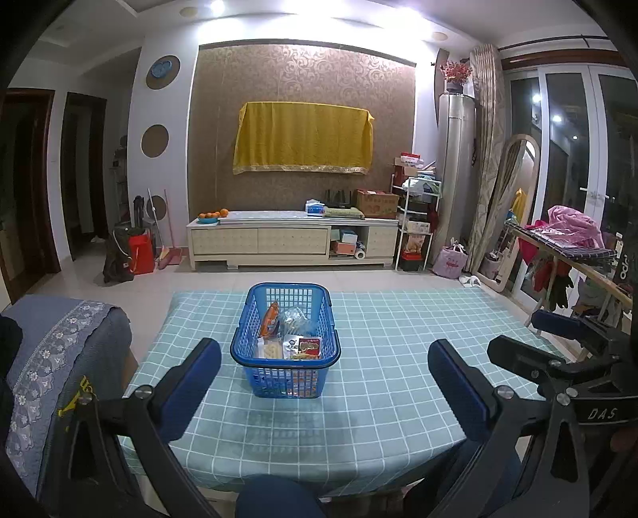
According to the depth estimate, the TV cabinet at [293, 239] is 1.8 metres from the camera.
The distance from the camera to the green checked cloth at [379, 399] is 0.4 metres.
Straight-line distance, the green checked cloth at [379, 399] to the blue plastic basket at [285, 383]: 0.2 metres.
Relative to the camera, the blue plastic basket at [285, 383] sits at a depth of 0.4 metres.
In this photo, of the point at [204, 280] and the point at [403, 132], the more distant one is the point at [403, 132].
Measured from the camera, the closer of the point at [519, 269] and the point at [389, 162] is the point at [519, 269].
